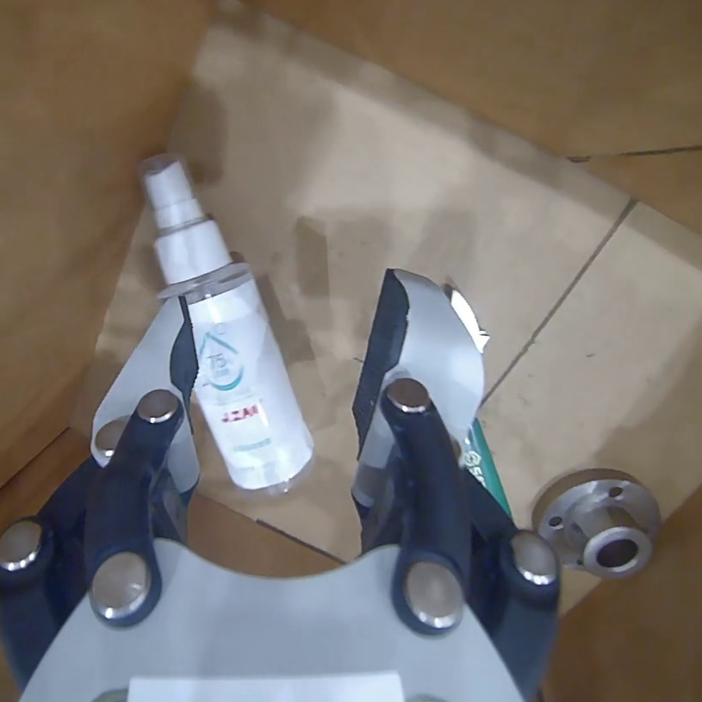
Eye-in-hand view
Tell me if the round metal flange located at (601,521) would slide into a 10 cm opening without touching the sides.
Yes
